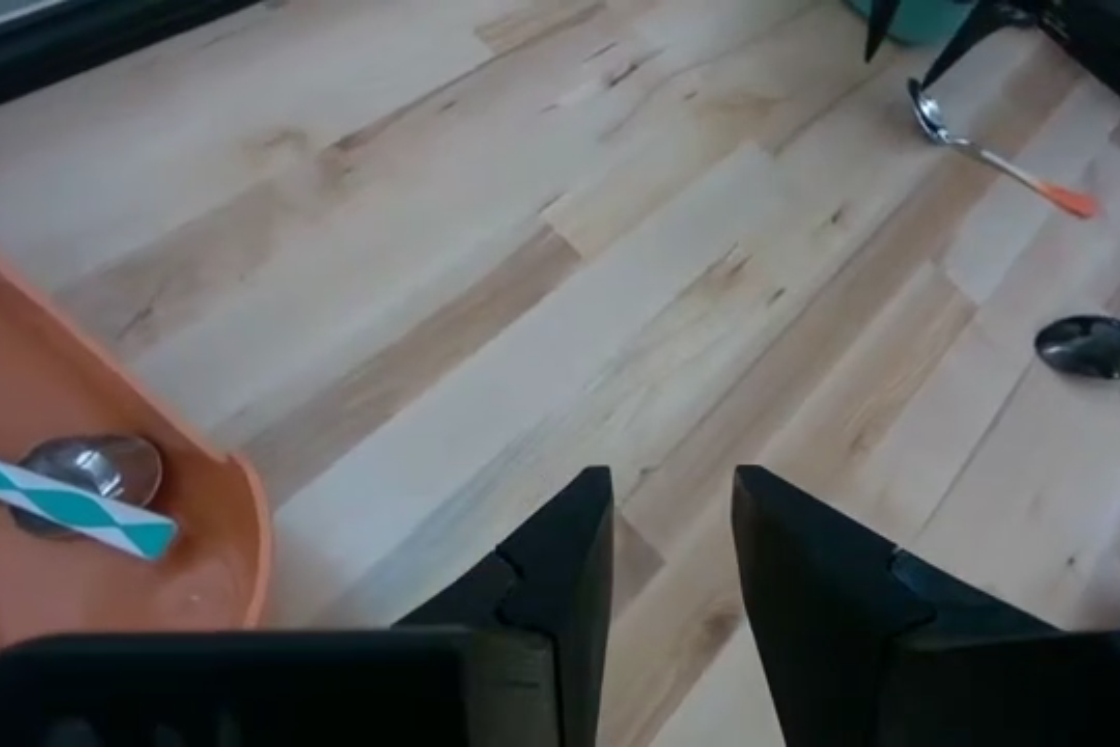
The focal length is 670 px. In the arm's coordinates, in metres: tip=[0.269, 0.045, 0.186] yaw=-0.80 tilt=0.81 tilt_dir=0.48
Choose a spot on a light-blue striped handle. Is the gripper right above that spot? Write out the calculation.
Light-blue striped handle: at (57, 505)
Where the gripper would land: (505, 607)
Gap right in the image ≈ -0.162 m
Gap up in the image ≈ 0.026 m
Image right, in the arm's axes = (cos(yaw), sin(yaw)) = (cos(-0.80), sin(-0.80)) = (0.697, -0.717)
Image up, in the arm's axes = (-sin(yaw), cos(yaw)) = (0.717, 0.697)
Move = gap right × image right + gap up × image up = -0.162 × (0.697, -0.717) + 0.026 × (0.717, 0.697) = (-0.094, 0.134) m
New position = tip + move = (0.269, 0.045) + (-0.094, 0.134) = (0.175, 0.179) m
Length of the move = √((-0.094)² + 0.134²) = 0.164 m
Lined up (within 0.02 m)? 0.164 ≥ 0.02, so no
